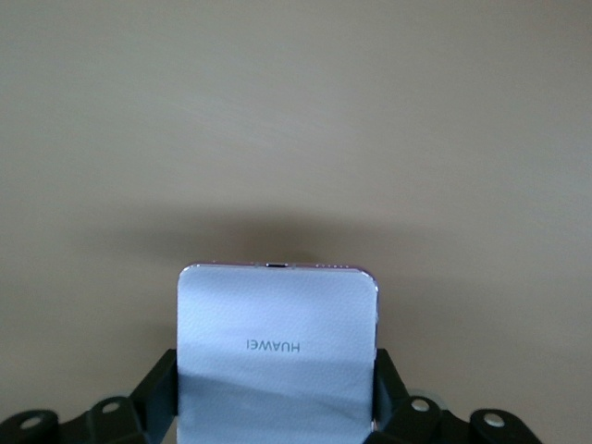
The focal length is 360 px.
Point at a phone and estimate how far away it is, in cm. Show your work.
Pixel: (276, 338)
Opposite edges: (177, 353), (375, 353)
Span in pixels = 375 - 177 = 198 px
Physical span ≈ 7.1 cm
Depth = focal length · physical span / span in pixels = 360 · 7.1 / 198 = 12.9 cm
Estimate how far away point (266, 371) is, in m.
0.127
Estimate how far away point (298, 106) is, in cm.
20.3
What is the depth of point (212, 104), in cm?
20.0
